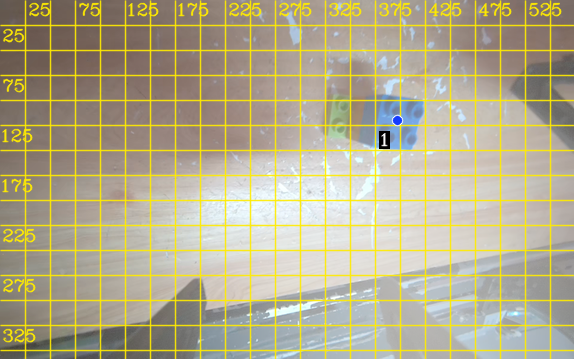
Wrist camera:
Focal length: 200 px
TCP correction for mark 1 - right by 6.9 cm, up by 5.8 cm
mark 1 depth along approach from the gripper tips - 6.7 cm
